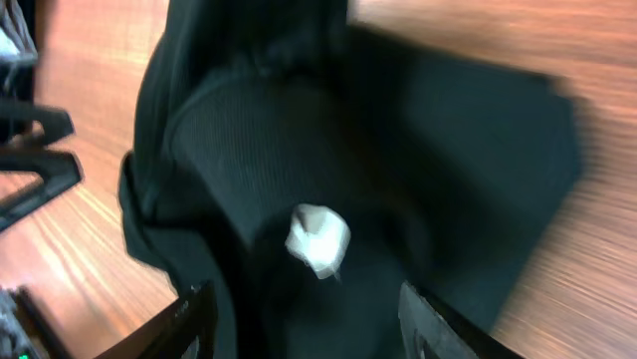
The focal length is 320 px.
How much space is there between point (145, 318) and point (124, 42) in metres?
0.251

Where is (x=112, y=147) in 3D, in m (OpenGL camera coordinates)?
(-0.195, 0.030, -0.308)

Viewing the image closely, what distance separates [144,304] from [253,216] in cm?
24.7

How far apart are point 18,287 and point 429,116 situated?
2.074 ft

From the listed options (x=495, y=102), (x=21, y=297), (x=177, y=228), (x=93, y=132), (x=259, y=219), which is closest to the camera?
(x=259, y=219)

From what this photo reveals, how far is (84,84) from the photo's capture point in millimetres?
336

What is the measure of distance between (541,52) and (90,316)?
457 millimetres

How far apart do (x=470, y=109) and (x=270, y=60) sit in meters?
0.085

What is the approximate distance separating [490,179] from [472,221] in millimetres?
20

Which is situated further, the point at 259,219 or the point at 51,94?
the point at 51,94

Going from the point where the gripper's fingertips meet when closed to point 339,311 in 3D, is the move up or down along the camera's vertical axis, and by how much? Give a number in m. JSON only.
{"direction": "down", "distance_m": 0.028}

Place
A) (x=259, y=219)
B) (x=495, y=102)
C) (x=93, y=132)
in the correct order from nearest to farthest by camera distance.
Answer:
1. (x=259, y=219)
2. (x=495, y=102)
3. (x=93, y=132)

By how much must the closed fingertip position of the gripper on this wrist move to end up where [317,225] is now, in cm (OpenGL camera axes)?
(0.1, 1.4, -4.5)

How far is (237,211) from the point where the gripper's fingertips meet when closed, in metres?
0.040

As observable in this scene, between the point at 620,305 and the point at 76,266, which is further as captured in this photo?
the point at 76,266

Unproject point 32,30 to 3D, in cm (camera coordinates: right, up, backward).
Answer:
(-35.1, 18.3, -39.7)

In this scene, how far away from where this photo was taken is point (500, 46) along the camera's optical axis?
5.22 inches

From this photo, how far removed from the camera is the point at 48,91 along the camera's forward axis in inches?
15.25

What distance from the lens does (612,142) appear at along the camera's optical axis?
11.5 centimetres

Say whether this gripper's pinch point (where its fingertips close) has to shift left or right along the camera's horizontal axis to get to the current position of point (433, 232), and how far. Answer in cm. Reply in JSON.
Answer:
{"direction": "right", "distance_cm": 5.4}

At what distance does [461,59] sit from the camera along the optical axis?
139 mm

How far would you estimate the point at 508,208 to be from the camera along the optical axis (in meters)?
0.132

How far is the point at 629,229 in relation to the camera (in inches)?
4.49

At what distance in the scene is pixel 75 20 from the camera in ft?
1.120

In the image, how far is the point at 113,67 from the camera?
302 millimetres

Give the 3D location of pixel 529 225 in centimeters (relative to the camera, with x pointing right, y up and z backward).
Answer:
(8.6, -1.9, -12.9)

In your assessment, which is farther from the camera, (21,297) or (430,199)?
(21,297)
